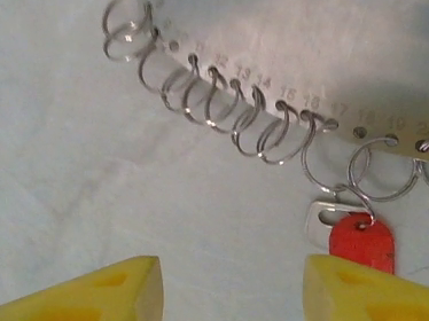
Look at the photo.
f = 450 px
Prompt: Fingertips to the red-headed key at (364, 242), what's the distance?
Response: Roughly 8.1 centimeters.

